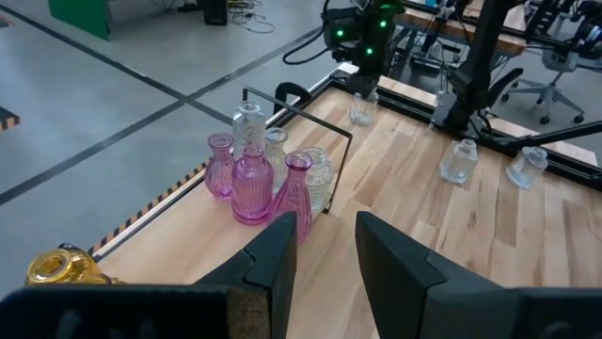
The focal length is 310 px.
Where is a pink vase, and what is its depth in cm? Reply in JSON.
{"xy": [254, 170], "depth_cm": 42.3}
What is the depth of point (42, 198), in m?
1.52
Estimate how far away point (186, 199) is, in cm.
49.5
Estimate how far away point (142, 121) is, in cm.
203.9
